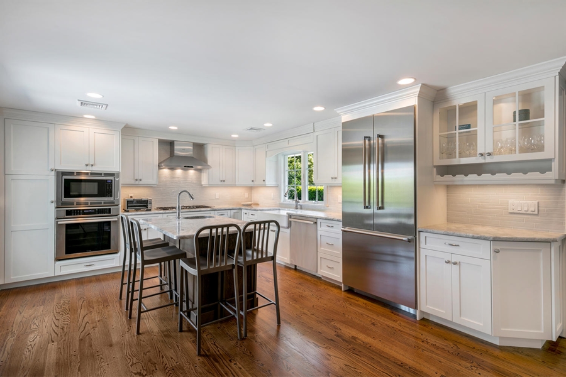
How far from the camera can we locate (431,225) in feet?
9.76

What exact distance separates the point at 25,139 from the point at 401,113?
474 cm

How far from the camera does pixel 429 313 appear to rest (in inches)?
111

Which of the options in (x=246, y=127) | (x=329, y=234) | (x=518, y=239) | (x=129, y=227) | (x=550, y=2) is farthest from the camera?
(x=246, y=127)

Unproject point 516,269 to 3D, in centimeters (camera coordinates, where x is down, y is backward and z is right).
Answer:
(67, -238, 193)

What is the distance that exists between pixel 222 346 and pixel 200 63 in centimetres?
236

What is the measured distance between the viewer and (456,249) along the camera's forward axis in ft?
8.55

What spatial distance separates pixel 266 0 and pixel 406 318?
3006 mm

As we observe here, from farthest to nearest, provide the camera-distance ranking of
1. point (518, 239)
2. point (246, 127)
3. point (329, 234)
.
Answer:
point (246, 127) → point (329, 234) → point (518, 239)

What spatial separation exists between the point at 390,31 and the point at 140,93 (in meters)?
2.54

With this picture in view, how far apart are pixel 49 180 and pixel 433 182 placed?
494 centimetres

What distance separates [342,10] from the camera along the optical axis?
166 centimetres

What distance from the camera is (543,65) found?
92.7 inches

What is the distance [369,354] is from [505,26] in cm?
250

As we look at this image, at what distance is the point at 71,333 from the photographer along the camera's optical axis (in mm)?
2600

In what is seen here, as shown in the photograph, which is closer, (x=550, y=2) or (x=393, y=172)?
(x=550, y=2)

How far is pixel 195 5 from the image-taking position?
161 cm

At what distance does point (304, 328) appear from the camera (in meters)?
2.69

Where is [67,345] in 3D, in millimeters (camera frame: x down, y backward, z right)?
(1320, -2418, -1813)

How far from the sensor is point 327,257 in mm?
3891

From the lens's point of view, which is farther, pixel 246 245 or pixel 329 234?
pixel 329 234

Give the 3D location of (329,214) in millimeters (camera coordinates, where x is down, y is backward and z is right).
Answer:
(375, -4133, 674)
